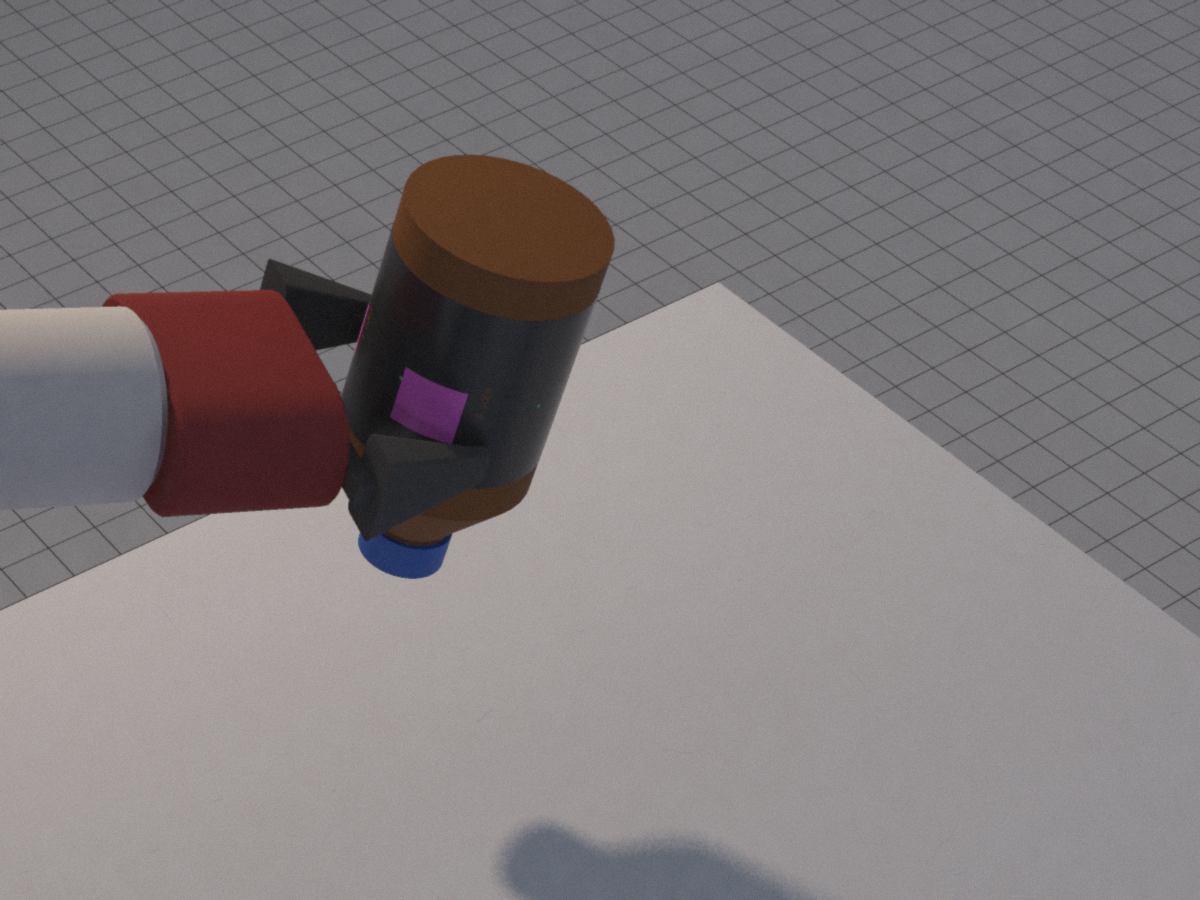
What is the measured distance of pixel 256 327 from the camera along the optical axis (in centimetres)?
91.4

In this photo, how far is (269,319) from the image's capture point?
919 millimetres

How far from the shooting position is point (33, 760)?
40.91 inches

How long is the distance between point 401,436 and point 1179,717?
31.4 centimetres

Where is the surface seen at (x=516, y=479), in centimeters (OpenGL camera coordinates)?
(-2.7, -1.0, -94.9)

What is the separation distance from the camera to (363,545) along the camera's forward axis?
38.80 inches

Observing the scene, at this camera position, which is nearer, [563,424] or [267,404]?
[267,404]

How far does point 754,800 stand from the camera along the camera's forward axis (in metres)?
1.022

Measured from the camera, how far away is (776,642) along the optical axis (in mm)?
1084

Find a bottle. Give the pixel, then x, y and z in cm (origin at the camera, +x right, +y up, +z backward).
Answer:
(474,333), at (-3.9, 3.6, -90.1)

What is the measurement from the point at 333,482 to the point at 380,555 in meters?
0.086

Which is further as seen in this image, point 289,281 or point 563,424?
point 563,424

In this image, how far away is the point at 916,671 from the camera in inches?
42.20

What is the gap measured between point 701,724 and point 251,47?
226.6cm

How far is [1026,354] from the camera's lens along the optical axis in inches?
109.08

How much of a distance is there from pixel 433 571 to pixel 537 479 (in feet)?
0.576

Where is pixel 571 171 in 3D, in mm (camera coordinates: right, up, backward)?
(-29, 287, -3018)
